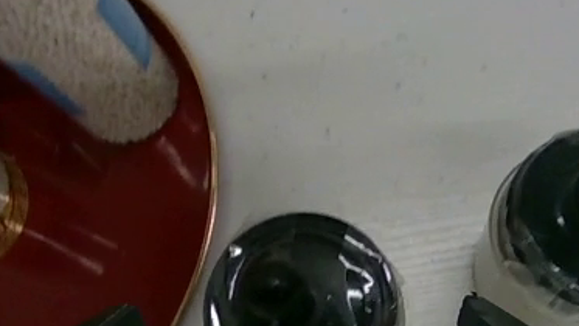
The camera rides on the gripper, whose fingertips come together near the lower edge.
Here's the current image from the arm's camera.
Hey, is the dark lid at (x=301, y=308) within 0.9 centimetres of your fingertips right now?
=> No
